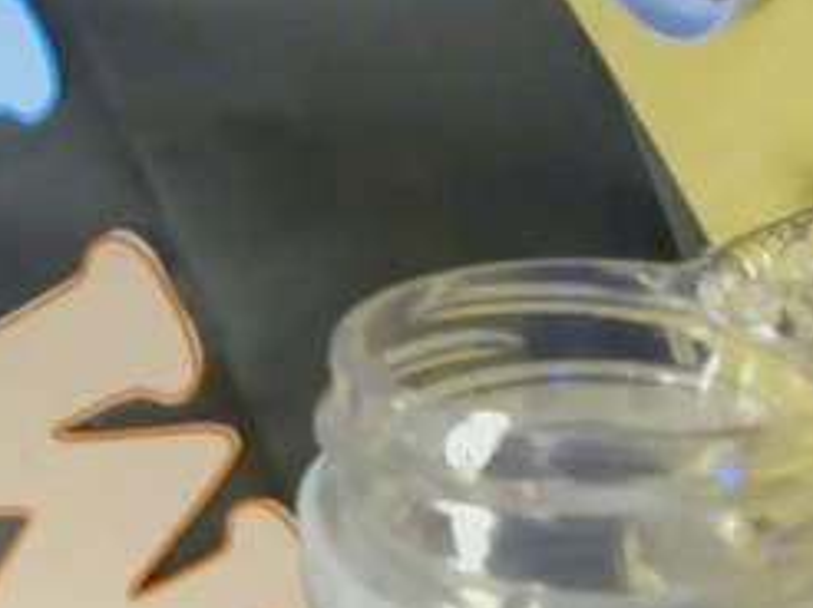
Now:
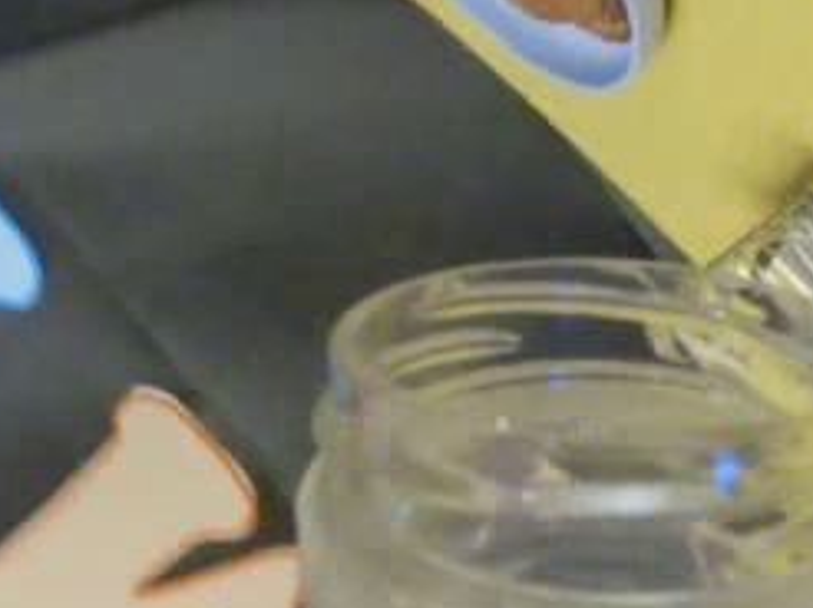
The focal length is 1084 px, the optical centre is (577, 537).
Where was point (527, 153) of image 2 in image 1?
[572, 90]
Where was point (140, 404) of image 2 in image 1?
[115, 246]
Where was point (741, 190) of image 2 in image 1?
[788, 176]
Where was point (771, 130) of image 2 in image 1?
out of view
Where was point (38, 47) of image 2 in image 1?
out of view
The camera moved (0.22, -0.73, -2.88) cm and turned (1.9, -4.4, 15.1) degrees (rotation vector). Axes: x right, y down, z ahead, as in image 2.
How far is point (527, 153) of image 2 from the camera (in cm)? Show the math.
In image 1: (572, 90)
Lens distortion: too large to triangulate
Depth ≈ 76.7 cm
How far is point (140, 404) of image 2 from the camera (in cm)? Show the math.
In image 1: (115, 246)
Lens distortion: too large to triangulate
Depth ≈ 76.2 cm
